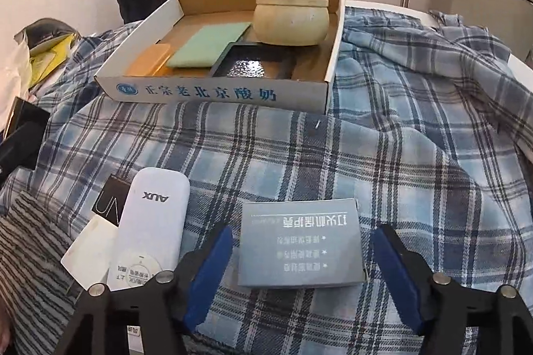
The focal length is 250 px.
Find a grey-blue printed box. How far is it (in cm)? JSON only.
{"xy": [291, 243], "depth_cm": 12.2}
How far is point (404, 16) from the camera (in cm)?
29.0
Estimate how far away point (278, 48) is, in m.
0.218
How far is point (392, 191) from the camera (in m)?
0.157
